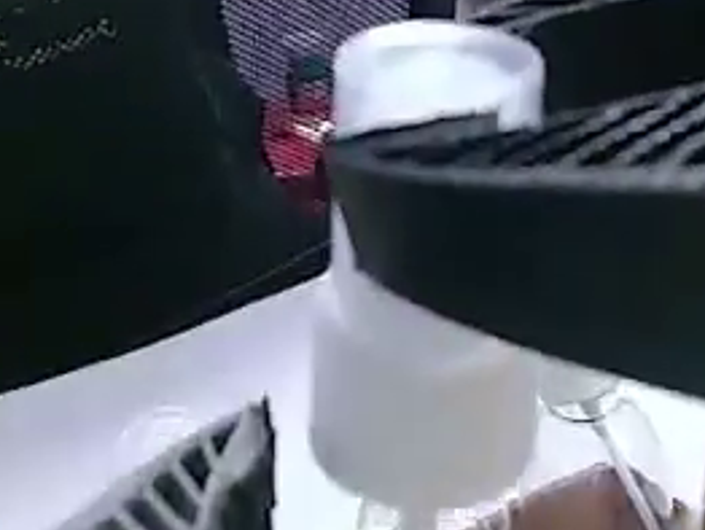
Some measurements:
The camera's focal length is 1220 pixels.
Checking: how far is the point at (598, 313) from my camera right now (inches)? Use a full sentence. The depth of the point at (598, 313) is 3.0 inches.
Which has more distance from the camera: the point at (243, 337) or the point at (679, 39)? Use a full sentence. Between the point at (679, 39) and the point at (243, 337), the more distant from the lens is the point at (243, 337).
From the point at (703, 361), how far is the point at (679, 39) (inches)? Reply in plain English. Straight-line distance, the point at (703, 361) to the point at (679, 39): 1.7 inches.
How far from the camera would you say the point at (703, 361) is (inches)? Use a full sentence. The z-distance from the camera to the point at (703, 361) is 2.8 inches.
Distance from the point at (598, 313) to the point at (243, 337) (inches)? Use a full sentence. The distance of the point at (243, 337) from the point at (598, 313) is about 16.5 inches.
